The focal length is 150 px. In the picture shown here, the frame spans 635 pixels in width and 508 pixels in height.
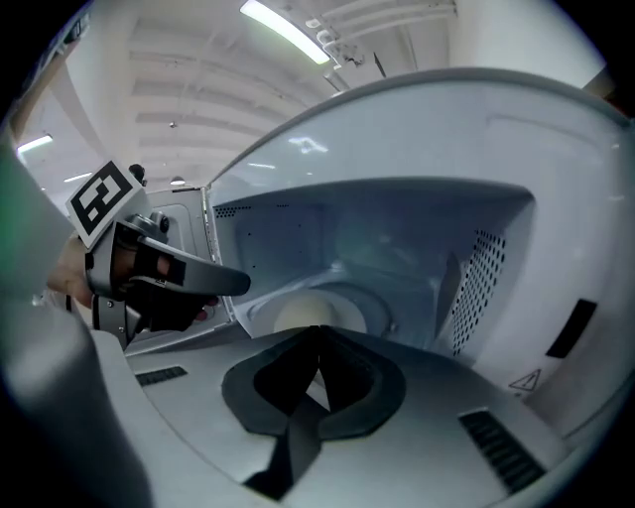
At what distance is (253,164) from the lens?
0.088 m

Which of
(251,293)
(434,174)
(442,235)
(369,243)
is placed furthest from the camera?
(369,243)

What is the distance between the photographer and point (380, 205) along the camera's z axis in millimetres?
288

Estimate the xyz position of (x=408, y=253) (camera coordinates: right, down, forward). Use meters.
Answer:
(0.180, 0.000, 0.280)

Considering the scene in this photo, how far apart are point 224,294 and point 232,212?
0.145 m

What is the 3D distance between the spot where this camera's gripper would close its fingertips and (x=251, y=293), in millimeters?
204

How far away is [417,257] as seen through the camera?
0.881 ft

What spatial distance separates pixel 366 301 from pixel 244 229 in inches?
9.68

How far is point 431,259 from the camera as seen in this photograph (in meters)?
0.245

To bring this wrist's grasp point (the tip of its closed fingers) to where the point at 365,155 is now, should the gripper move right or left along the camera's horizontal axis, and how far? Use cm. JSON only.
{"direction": "right", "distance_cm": 2.2}

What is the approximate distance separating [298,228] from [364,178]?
0.968ft

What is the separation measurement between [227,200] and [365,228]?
27.8 cm

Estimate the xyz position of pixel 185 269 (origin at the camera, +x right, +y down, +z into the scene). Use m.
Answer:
(-0.109, 0.013, 0.096)

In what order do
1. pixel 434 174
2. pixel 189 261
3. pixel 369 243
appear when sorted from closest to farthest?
pixel 434 174, pixel 189 261, pixel 369 243

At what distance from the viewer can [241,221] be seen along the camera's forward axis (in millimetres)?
229

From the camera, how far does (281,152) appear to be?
68 mm

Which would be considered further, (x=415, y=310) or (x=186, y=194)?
(x=415, y=310)

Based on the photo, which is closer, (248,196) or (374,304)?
(248,196)

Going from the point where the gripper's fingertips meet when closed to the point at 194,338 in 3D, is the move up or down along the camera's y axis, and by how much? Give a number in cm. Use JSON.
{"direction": "down", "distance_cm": 10.2}

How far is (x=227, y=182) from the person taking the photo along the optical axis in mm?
127

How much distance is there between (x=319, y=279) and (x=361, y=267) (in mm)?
109

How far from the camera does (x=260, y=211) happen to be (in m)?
0.251

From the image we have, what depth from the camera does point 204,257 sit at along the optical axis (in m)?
0.202

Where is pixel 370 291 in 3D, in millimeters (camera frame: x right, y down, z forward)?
(99, 74, 280)

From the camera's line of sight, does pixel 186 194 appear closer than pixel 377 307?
Yes

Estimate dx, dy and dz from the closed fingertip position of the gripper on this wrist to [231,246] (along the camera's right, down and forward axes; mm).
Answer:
(-139, -64, 119)

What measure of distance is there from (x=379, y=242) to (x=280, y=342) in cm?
29.7
